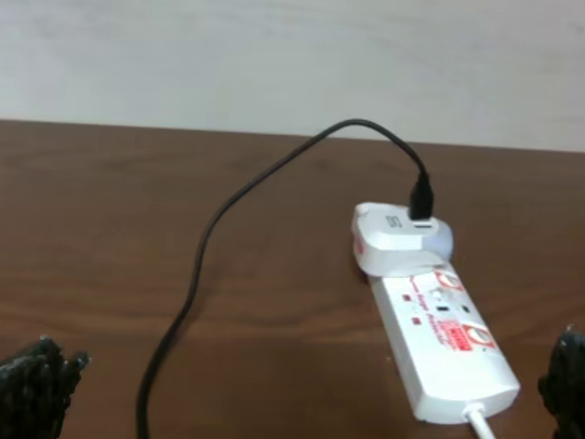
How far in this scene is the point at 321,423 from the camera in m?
0.272

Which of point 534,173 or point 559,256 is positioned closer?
point 559,256

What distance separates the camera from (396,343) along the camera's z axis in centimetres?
31.2

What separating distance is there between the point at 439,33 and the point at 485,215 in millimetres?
232

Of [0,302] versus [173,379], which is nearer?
[173,379]

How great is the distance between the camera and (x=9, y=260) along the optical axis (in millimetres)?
368

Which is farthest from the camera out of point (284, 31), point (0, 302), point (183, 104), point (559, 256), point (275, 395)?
point (183, 104)

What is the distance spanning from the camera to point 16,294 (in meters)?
0.338

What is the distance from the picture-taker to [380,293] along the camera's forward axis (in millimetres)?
347

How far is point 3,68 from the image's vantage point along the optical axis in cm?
54.8

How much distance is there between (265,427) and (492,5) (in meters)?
0.525

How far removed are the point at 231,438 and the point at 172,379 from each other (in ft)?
0.176

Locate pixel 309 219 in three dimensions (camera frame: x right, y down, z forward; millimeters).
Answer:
(16, 0, 448)

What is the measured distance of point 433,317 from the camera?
12.37 inches

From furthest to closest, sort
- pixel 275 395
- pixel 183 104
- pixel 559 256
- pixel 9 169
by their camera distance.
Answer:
pixel 183 104 → pixel 9 169 → pixel 559 256 → pixel 275 395

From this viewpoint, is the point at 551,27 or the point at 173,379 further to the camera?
the point at 551,27

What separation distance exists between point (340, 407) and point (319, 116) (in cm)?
40.4

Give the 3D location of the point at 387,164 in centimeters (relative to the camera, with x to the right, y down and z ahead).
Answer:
(11.2, -6.4, 56.0)

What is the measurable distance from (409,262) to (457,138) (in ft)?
1.166

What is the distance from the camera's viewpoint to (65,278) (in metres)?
0.356

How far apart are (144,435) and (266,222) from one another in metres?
0.222

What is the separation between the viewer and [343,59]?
1.874 feet

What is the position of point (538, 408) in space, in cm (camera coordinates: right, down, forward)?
(14.9, 11.5, 29.0)
